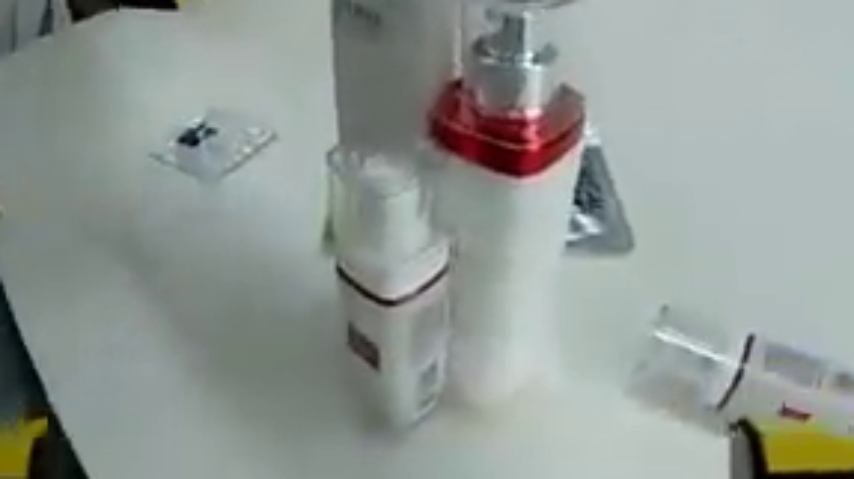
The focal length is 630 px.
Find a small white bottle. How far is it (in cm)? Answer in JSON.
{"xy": [394, 263], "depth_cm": 17.3}
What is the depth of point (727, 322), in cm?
25.9
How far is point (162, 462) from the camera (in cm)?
21.0
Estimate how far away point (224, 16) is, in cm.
56.5
